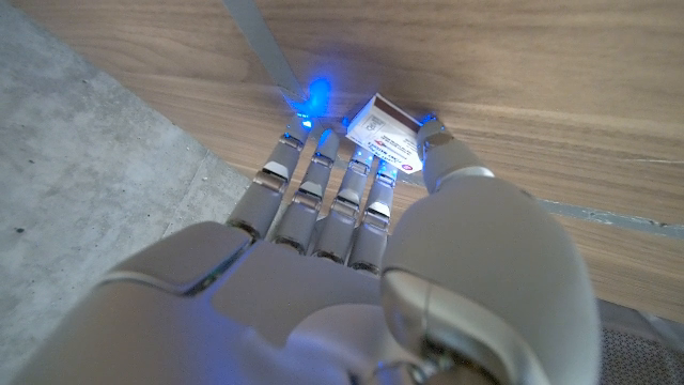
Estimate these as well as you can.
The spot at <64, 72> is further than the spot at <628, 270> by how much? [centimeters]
4.3cm.
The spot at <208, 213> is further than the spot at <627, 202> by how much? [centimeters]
26.2cm.
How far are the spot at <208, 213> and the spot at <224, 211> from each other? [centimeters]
2.8cm.
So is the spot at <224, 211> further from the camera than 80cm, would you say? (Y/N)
N.
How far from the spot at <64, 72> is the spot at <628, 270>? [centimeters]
52.7cm.
